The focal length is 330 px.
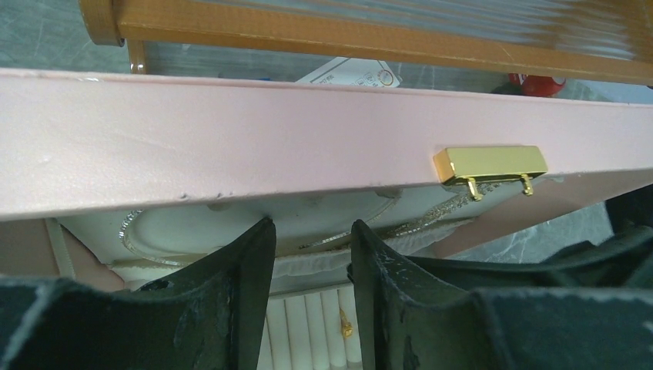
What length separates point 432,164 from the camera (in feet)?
0.25

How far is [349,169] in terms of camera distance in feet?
0.22

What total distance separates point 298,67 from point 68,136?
0.988 ft

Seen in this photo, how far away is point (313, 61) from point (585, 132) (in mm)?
268

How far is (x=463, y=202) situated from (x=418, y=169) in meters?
0.12

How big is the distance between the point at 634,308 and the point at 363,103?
0.183ft

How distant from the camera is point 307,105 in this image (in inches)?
2.70

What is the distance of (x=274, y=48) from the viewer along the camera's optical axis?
173 millimetres

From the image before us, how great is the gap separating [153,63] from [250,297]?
27.7cm

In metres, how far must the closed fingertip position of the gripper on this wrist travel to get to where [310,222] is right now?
0.004

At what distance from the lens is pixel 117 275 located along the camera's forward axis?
0.16 m

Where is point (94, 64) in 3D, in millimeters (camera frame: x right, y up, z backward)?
(-198, 105, -281)

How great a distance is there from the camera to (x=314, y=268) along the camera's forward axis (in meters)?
0.20

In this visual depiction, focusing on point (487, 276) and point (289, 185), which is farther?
point (487, 276)

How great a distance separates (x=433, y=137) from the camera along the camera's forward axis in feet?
0.26

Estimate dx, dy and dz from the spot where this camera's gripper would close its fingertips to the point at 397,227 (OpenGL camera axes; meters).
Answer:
(0.050, -0.007, -0.053)

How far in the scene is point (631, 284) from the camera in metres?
0.12

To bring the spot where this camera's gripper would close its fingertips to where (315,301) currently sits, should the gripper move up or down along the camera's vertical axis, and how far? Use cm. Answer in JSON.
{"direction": "down", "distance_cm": 6.4}

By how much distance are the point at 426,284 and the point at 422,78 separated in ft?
1.25

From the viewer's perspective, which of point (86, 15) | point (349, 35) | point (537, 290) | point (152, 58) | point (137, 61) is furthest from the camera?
point (152, 58)

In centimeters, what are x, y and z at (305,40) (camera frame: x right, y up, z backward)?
(-1.1, 7.6, -17.3)

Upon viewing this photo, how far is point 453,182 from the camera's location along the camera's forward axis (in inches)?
2.96

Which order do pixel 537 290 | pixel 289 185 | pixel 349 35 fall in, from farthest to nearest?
pixel 349 35
pixel 289 185
pixel 537 290

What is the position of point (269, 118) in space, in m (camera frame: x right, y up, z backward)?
(-0.011, 0.013, -0.065)

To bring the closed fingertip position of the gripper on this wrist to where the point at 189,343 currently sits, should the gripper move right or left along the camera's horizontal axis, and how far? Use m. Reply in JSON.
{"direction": "left", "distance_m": 0.018}

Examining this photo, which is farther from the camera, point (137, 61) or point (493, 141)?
point (137, 61)
